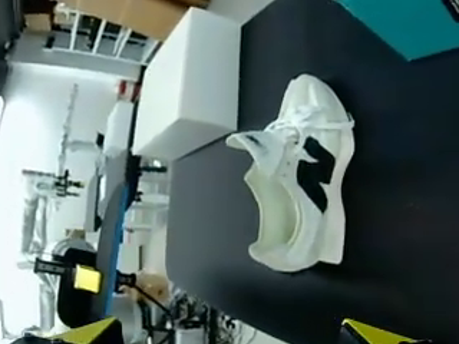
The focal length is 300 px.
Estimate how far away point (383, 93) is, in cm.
34.5
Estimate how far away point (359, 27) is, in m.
0.372
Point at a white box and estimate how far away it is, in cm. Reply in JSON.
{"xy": [188, 101], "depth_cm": 58.4}
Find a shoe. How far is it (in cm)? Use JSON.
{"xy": [303, 152], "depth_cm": 37.7}
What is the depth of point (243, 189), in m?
0.618
